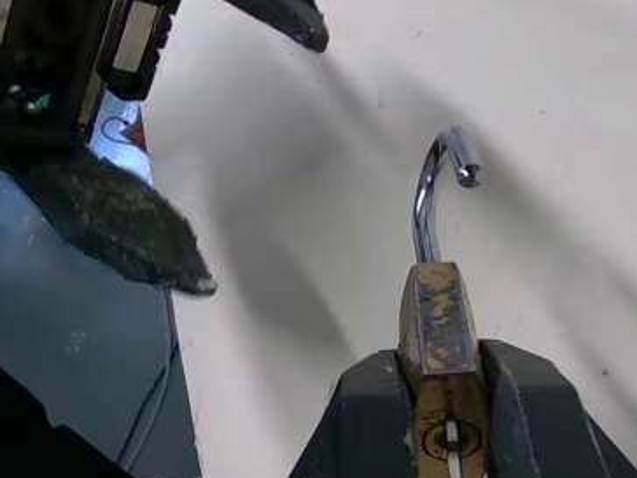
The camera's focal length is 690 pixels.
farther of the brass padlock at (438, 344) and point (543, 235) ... point (543, 235)
